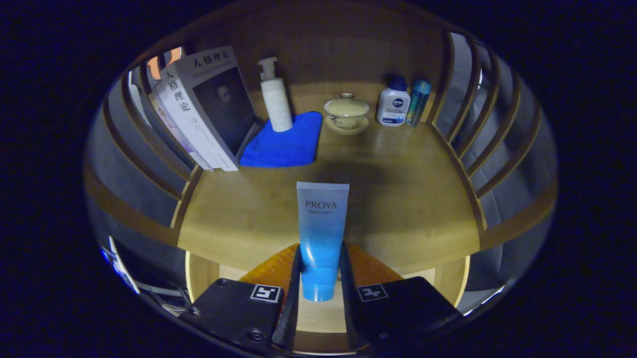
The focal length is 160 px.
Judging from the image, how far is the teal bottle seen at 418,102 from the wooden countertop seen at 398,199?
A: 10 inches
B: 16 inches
A
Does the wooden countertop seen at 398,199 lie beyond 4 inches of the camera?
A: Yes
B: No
A
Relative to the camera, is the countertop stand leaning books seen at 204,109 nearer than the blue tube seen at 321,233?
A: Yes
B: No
B
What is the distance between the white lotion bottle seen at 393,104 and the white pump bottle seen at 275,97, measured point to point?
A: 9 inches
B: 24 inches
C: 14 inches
A
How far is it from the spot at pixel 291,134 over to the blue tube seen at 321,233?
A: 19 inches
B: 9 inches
B
